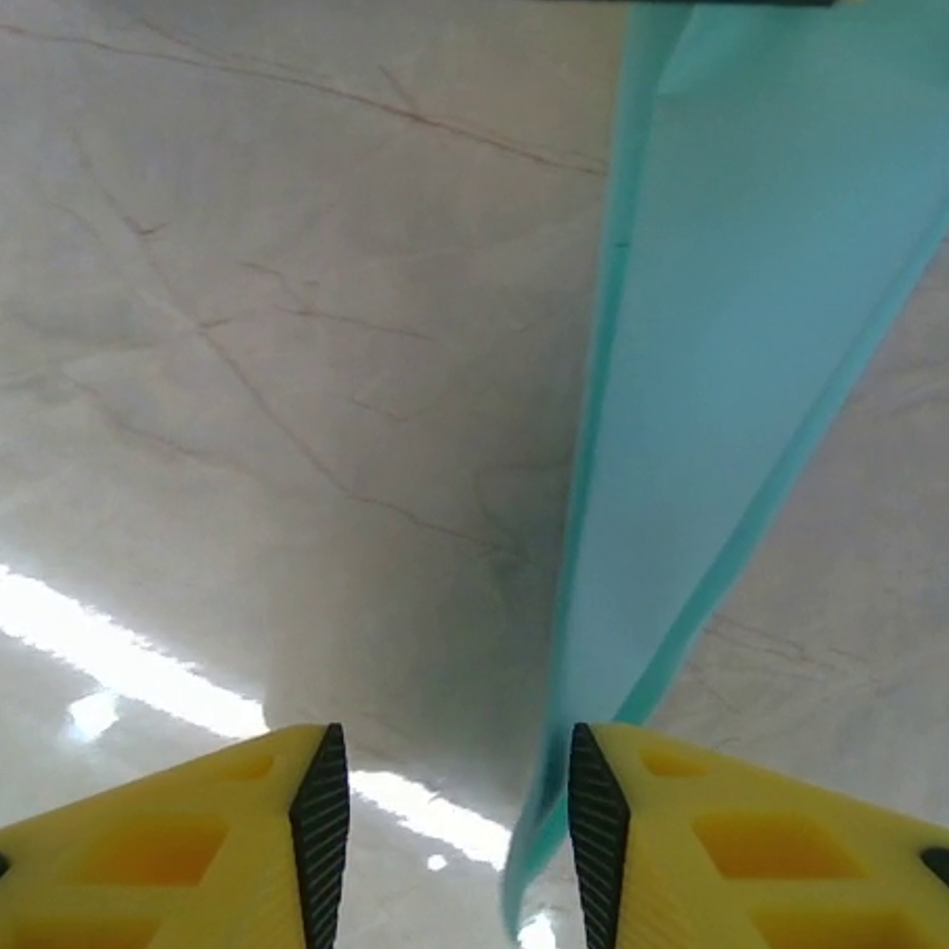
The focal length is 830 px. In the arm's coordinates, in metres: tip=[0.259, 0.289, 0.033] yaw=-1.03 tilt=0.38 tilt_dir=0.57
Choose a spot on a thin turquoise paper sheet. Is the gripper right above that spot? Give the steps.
Thin turquoise paper sheet: at (801, 153)
Where the gripper would land: (458, 693)
Error right in the image: about 0.045 m
Error up in the image: about 0.073 m
Image right, in the arm's axes = (cos(yaw), sin(yaw)) = (cos(-1.03), sin(-1.03)) = (0.515, -0.857)
Image up, in the arm's axes = (-sin(yaw), cos(yaw)) = (0.857, 0.515)
Move = error right * image right + error up * image up = 0.045 * (0.515, -0.857) + 0.073 * (0.857, 0.515) = (0.086, -0.001) m
Goal = tip + move = (0.259, 0.289) + (0.086, -0.001) = (0.345, 0.288) m
Distance to move = sqrt(0.086^2 + (-0.001)^2) = 0.086 m
Lined up (within 0.02 m)? 0.086 >= 0.02, so no
